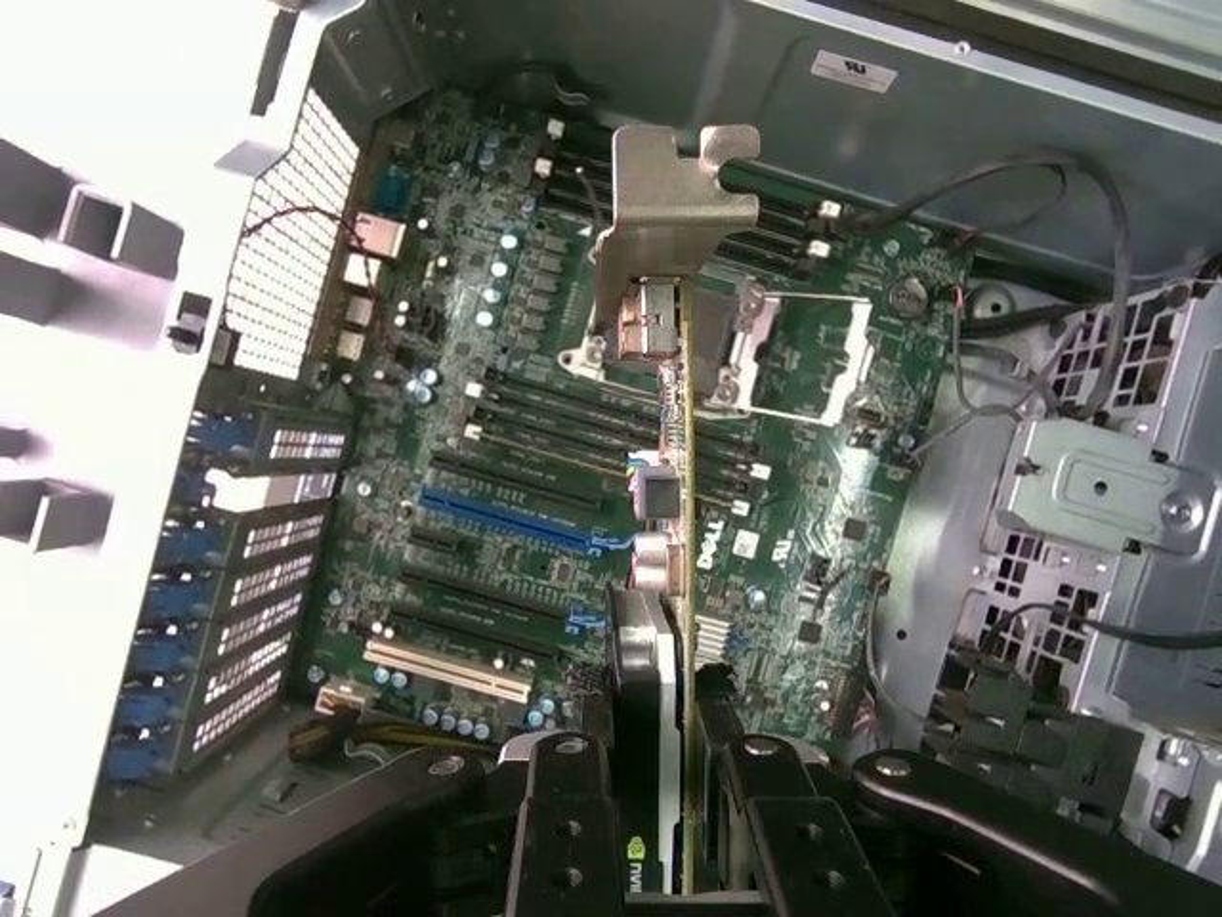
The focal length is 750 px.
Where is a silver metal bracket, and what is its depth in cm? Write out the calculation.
Location: (1089, 486)
Edges: (1096, 546), (1123, 435)
Size in the image = √((1123 - 1096)² + (546 - 435)²) = 114 px
True size ≈ 4.8 cm
Distance from the camera = focal length × true size / size in the image = 750 × 4.8 / 114 = 31.6 cm
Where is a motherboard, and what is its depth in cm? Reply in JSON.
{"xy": [482, 530], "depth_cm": 38.9}
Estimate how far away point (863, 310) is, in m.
0.34
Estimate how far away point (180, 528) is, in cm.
26.9
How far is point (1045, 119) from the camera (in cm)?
27.7
